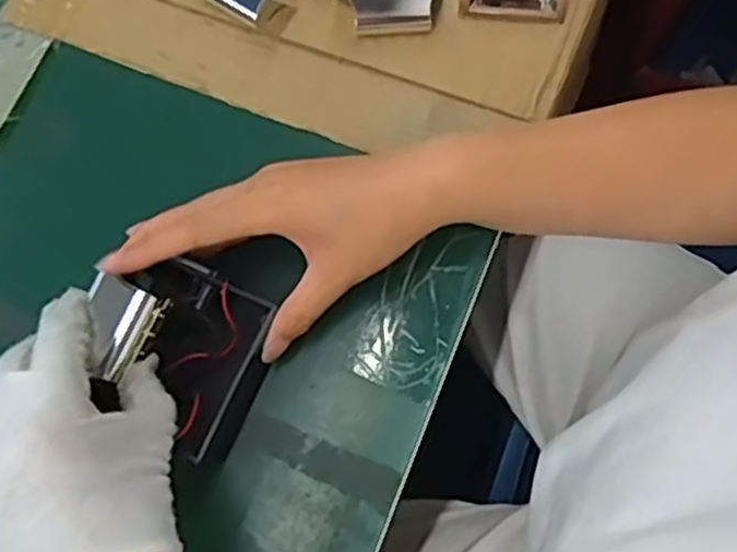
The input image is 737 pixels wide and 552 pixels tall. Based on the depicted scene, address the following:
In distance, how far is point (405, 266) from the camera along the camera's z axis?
431 millimetres

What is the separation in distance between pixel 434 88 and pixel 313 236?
136 millimetres

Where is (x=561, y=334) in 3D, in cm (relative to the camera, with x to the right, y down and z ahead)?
(15.4, 4.7, 60.6)

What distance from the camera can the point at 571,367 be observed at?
608 mm

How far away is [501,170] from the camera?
15.21 inches

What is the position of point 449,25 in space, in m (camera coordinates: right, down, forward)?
(0.049, -0.153, 0.461)

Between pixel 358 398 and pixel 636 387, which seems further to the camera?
pixel 358 398

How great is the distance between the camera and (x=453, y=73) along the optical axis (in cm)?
45.4

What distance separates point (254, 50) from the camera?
470 millimetres

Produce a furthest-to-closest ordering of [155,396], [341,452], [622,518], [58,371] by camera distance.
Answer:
[341,452] > [155,396] > [58,371] > [622,518]

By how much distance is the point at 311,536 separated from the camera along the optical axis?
41.0 centimetres

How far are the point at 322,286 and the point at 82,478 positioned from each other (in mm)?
139

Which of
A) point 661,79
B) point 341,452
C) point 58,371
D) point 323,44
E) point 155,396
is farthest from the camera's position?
point 661,79

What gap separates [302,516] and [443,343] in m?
0.117

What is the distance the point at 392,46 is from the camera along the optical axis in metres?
0.457

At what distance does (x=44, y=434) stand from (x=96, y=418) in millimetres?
25

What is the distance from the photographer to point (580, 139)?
0.389 metres

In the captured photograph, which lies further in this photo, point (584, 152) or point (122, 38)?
point (122, 38)

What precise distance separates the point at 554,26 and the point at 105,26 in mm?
276

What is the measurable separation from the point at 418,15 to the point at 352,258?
0.534ft

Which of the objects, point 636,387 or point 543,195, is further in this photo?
point 543,195

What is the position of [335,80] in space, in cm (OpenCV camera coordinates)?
(-1.9, -11.8, 45.9)

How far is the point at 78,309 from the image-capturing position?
0.362 m
